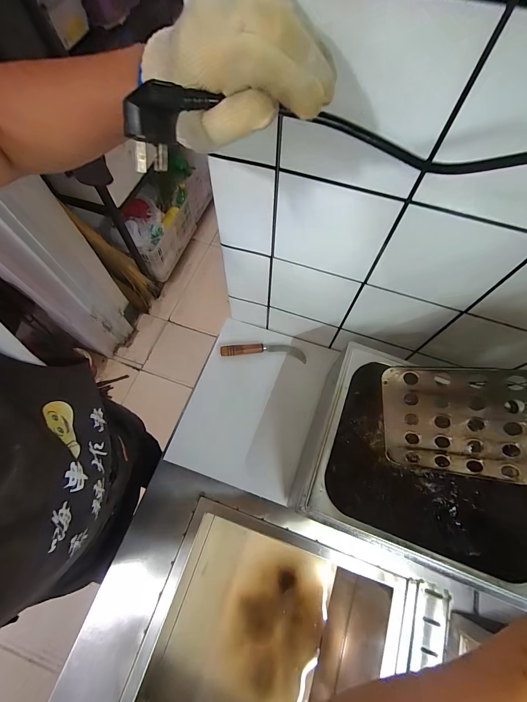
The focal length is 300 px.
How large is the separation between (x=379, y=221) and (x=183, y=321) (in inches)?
75.71

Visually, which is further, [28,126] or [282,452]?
[282,452]

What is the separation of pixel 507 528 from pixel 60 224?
166.0 centimetres

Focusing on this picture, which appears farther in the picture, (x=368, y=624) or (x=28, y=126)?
(x=368, y=624)

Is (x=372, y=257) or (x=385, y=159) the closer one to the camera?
(x=385, y=159)

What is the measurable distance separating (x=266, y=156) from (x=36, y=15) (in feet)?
3.660

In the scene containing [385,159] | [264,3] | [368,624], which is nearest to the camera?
[264,3]

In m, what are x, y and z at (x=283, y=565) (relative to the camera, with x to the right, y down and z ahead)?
(0.048, 0.522, 0.737)

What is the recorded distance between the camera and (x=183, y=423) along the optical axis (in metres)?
0.786

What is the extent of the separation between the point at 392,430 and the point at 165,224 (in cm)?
201.4

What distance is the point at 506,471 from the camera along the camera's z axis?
17.39 inches

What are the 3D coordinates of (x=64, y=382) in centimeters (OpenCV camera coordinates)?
(-25.4, 4.1, 38.8)

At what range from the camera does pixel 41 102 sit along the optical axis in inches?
12.57

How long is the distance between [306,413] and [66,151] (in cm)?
64.0

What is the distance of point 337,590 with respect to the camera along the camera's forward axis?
785 mm

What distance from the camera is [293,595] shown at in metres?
0.725

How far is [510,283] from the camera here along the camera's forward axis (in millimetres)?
396

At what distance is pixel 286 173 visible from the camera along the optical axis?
36.6cm

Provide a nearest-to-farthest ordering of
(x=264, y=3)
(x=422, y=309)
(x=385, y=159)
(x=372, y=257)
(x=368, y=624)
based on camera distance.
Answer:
(x=264, y=3)
(x=385, y=159)
(x=372, y=257)
(x=422, y=309)
(x=368, y=624)

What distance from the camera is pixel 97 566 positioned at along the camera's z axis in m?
0.650

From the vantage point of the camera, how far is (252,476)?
2.422 feet

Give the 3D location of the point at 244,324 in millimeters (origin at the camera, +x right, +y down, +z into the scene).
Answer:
(-48, -66, 750)

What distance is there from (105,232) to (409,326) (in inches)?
87.93
